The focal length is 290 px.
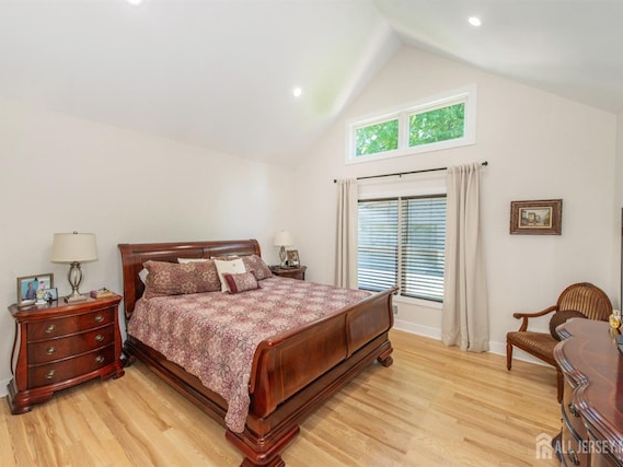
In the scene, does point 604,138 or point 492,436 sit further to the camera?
point 604,138

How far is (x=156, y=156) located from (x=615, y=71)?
436 cm

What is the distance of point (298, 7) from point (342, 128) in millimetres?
2139

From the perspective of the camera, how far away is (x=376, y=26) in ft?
11.3

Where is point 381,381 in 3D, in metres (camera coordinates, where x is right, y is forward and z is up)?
(0.67, 2.80, -1.43)

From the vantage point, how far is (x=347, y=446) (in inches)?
77.1

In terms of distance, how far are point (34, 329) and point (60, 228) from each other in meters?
1.00

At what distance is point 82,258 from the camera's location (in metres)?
2.43

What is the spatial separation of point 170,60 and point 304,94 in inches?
68.5

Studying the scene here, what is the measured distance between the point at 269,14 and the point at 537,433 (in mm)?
4064

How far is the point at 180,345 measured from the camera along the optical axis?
2.30 m

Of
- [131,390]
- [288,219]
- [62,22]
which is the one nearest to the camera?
[62,22]

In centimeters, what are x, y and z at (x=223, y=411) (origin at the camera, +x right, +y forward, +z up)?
(-63, 201, -127)

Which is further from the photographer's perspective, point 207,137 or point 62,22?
point 207,137

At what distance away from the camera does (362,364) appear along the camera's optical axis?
277 centimetres

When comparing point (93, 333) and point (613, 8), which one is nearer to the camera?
point (613, 8)

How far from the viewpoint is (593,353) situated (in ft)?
4.90

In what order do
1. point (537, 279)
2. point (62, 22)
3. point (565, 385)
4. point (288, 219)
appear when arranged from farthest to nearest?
point (288, 219)
point (537, 279)
point (62, 22)
point (565, 385)

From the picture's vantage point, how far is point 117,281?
3.14 m

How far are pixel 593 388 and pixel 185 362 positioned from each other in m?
2.38

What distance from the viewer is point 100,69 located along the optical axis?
249cm

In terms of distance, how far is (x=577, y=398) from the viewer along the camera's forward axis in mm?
1136

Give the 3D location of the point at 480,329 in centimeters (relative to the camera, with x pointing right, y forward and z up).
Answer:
(199, 347, -114)
